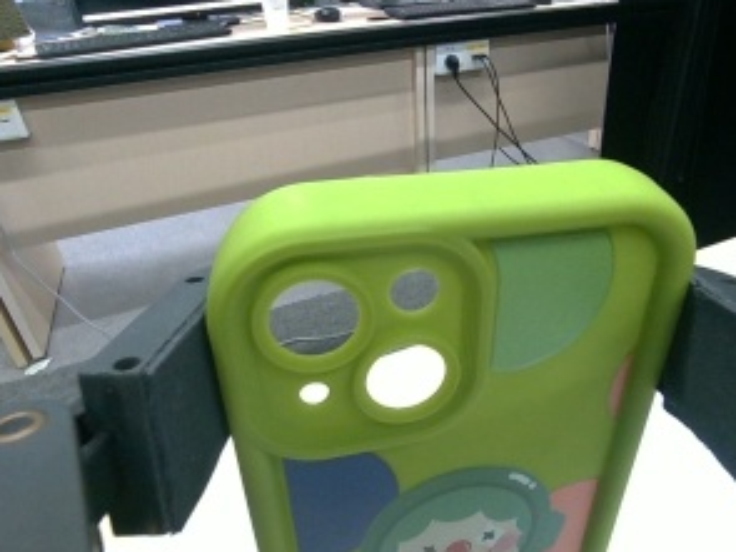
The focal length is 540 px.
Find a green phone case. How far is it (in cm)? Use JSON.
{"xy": [450, 368], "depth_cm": 8.6}
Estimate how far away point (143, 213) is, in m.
1.42
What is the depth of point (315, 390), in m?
0.08
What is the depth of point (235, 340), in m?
0.08
